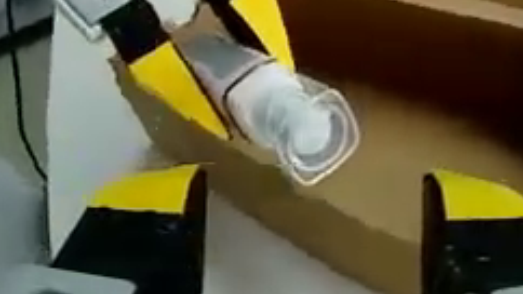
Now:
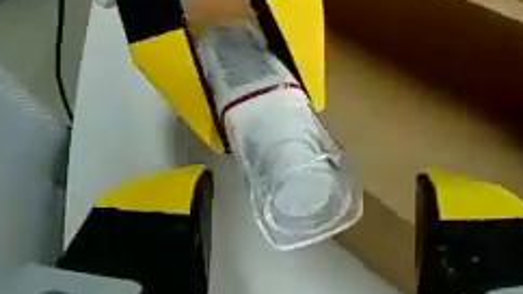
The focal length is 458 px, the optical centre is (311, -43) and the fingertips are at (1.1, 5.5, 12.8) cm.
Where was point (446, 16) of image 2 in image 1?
[392, 22]
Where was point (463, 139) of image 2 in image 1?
[427, 140]
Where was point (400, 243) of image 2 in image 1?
[387, 250]
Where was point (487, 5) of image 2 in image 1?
[431, 5]
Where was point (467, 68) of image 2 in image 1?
[420, 69]
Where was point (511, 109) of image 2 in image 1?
[469, 103]
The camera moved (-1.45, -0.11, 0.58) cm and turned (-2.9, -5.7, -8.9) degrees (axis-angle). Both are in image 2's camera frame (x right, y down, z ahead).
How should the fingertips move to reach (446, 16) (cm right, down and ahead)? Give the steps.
In image 1: (392, 22)
Lens distortion: too large to triangulate
Depth by eye ≈ 31.9 cm
Right of the camera ≈ 9.7 cm
Down from the camera ≈ 4.2 cm
From the fingertips = (right, down, depth) - fingertips = (9.7, 4.2, 31.9) - (1.1, 5.5, 12.8) = (8.6, -1.3, 19.1) cm
Between the fingers? no
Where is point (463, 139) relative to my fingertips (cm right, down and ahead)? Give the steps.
In image 1: (427, 140)
Lens distortion: too large to triangulate
Depth by eye ≈ 29.1 cm
Right of the camera ≈ 10.6 cm
Down from the camera ≈ 12.8 cm
From the fingertips = (right, down, depth) - fingertips = (10.6, 12.8, 29.1) - (1.1, 5.5, 12.8) = (9.5, 7.3, 16.3) cm
Between the fingers? no
